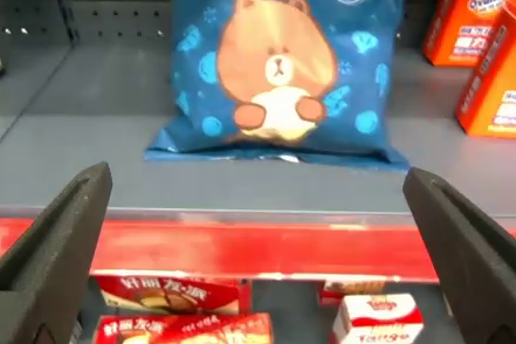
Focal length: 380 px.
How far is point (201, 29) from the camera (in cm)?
26.0
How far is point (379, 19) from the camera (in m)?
0.269
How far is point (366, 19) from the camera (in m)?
0.268
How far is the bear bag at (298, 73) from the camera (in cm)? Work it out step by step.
Physical size ~ 15.6 cm
Opposite edges: (172, 73), (390, 73)
Size in pixels = 390 - 172 = 218 px
Depth = focal length * physical size / size in pixels = 380 * 15.6 / 218 = 27.2 cm
